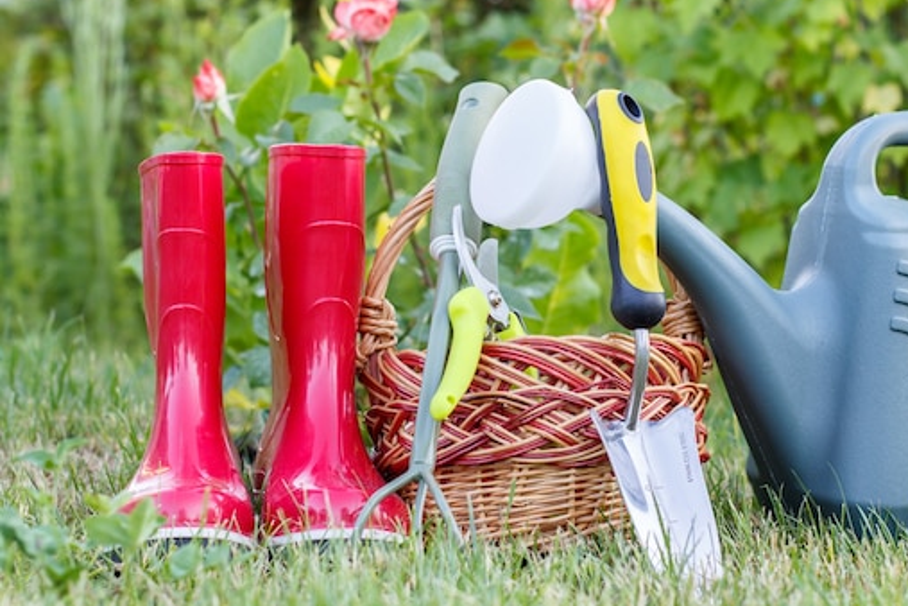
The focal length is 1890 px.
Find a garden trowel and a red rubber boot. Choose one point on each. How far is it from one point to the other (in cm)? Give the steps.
Garden trowel: at (640, 309), depth: about 137.6 cm
Red rubber boot: at (319, 348), depth: about 148.3 cm
Gap in the image plane: about 25.0 cm
Depth gap = 148.3 - 137.6 = 10.7 cm
Distance = sqrt(gap in the image plane^2 + depth gap^2) = sqrt(25.0^2 + 10.7^2) = 27.2 cm
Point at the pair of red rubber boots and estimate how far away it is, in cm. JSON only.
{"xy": [301, 352], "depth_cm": 148.7}
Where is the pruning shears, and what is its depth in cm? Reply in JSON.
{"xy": [471, 316], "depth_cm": 140.9}
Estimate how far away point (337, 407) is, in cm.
147.3
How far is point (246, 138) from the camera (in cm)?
188.2
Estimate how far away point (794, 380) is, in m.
1.500
